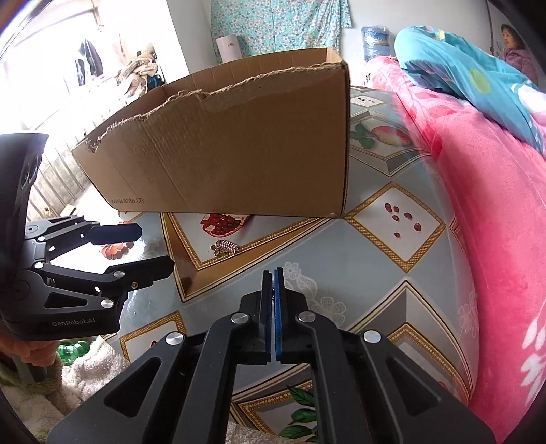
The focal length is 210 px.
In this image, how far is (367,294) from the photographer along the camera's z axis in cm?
11.4

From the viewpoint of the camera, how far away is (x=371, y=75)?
527mm

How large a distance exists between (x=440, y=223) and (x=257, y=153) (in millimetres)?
154

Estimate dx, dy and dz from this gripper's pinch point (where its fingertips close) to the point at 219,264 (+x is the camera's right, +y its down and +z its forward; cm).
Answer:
(-3.9, -0.8, 2.4)

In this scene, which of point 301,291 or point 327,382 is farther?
point 301,291

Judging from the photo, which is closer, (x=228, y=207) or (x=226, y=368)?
(x=226, y=368)

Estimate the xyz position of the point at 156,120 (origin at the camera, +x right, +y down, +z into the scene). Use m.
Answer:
(-0.077, -0.071, 0.114)

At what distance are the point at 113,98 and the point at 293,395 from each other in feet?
8.209

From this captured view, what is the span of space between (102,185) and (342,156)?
26.3cm

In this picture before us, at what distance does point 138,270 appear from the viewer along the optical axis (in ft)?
0.380

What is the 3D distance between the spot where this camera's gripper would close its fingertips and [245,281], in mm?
21

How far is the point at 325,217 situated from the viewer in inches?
6.31

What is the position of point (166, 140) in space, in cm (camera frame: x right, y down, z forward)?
(-7.4, -6.1, 12.8)

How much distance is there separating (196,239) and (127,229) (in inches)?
2.85

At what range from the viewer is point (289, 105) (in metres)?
0.097

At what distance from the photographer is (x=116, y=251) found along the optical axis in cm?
18.4

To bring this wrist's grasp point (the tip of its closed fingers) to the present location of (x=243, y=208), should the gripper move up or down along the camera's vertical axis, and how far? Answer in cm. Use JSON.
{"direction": "up", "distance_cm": 5.1}

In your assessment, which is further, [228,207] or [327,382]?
[228,207]

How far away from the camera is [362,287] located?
0.389 feet

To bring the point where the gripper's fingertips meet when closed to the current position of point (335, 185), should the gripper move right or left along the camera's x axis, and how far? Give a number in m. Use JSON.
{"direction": "right", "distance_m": 0.042}

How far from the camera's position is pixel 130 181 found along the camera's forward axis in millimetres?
176

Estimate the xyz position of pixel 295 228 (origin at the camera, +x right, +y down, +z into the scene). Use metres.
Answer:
(0.019, 0.002, 0.161)

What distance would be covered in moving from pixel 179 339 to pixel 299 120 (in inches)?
4.62

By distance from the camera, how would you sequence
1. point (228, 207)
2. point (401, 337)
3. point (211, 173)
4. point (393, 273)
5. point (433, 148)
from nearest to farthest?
point (401, 337)
point (393, 273)
point (211, 173)
point (228, 207)
point (433, 148)

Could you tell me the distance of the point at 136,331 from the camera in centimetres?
12.4

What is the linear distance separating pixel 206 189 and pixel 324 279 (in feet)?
0.369

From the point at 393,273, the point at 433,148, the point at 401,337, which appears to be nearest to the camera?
the point at 401,337
